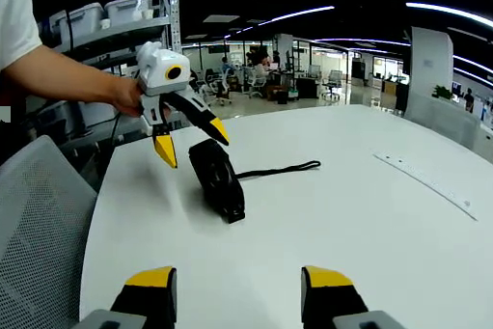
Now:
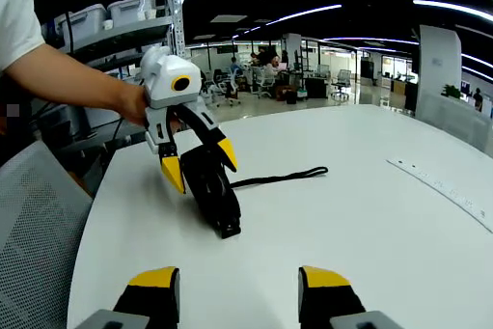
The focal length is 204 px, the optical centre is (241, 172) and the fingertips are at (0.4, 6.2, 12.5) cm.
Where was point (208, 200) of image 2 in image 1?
[215, 188]
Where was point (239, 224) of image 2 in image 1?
[243, 210]
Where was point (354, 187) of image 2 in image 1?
[346, 180]
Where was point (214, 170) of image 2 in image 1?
[222, 160]
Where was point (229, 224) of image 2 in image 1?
[234, 210]
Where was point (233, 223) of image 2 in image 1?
[239, 209]
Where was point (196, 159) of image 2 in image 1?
[201, 151]
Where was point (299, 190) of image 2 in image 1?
[294, 183]
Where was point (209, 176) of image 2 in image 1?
[218, 165]
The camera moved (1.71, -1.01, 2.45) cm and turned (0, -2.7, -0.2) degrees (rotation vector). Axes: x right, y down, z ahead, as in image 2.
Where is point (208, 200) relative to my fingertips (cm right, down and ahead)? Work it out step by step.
Match in image 1: (215, 188)
Lens distortion: small
Without the rotation = (215, 188) rotated by (0, 2.7, 0.2) degrees = (225, 188)
Shift in x = 225 - 208 = 17 px
Pixels from centre = 225 - 241 = -16 px
Depth = (focal length × move right - pixels from centre × move ahead) / shift = (204 × 1.71 - (-16) × 2.45) / 17 = (348.84 - (-39.2)) / 17 = 388.04 / 17 = 22.8 cm
Right of the camera = (x - centre x) × depth / focal length = (208 - 241) × 22.8 / 204 = -3.7 cm
Down from the camera = (y - centre y) × depth / focal length = (200 - 172) × 22.8 / 204 = 3.1 cm
From the fingertips = (right, down, depth) - fingertips = (-3.7, 3.1, 22.8) - (0.4, 6.2, 12.5) = (-4.1, -3.1, 10.3) cm
Between the fingers? no
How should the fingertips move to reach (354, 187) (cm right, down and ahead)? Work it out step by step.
Match in image 1: (346, 180)
Lens distortion: too large to triangulate
Estimated depth ≈ 29.1 cm
Right of the camera ≈ 18.2 cm
Down from the camera ≈ 2.5 cm
From the fingertips = (right, down, depth) - fingertips = (18.2, 2.5, 29.1) - (0.4, 6.2, 12.5) = (17.8, -3.7, 16.6) cm
Between the fingers? no
